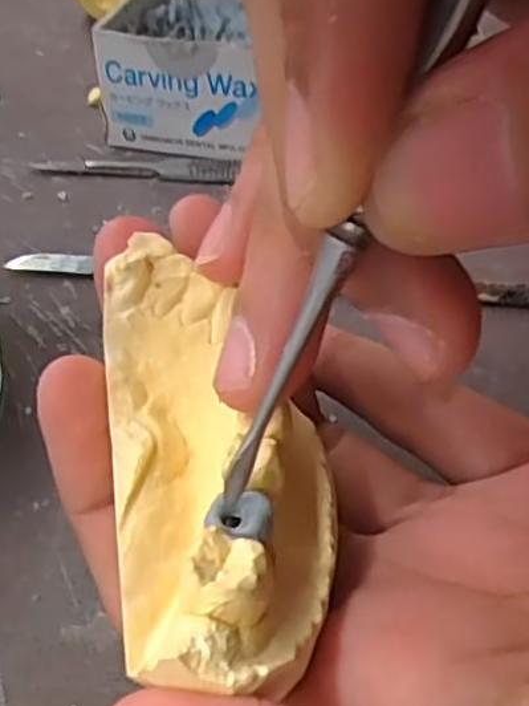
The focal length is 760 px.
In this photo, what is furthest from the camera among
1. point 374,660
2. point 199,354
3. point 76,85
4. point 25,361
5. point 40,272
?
point 76,85

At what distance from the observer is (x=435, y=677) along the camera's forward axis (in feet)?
0.28

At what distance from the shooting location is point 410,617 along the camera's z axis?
9.5 centimetres

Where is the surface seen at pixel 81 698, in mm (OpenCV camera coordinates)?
(-28, 53, 111)

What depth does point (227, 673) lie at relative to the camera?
7.5cm

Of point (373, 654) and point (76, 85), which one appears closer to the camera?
point (373, 654)

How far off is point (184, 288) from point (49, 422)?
28mm

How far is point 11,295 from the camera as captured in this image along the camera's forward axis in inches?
7.42

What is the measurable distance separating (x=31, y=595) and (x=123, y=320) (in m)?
0.05

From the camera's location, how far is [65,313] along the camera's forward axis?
0.603ft

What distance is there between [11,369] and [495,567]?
112mm

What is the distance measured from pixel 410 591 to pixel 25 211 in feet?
0.54

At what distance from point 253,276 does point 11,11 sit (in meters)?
0.29

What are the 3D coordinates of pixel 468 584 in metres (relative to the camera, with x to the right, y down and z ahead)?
(0.028, 0.032, 0.104)

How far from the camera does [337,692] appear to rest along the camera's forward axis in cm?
8.8

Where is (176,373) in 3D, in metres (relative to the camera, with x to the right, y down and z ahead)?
(-0.013, 0.003, 0.112)

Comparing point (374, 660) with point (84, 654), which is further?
point (84, 654)

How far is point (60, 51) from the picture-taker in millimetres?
301

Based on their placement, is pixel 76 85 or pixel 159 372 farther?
pixel 76 85

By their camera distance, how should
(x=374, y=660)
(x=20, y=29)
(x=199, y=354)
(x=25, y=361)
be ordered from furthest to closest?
(x=20, y=29)
(x=25, y=361)
(x=199, y=354)
(x=374, y=660)

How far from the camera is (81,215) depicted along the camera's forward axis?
217 millimetres

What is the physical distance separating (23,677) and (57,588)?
0.058 ft

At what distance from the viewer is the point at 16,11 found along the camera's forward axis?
0.33 meters
